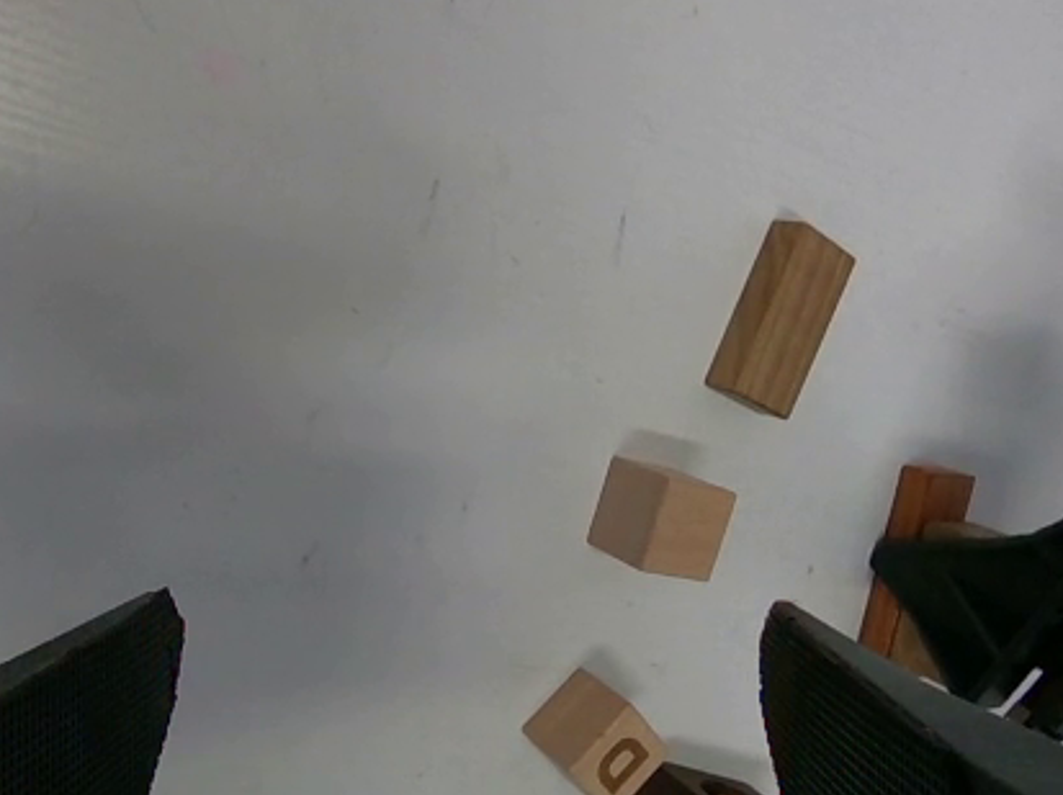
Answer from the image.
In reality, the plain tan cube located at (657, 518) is 4.1 centimetres wide.
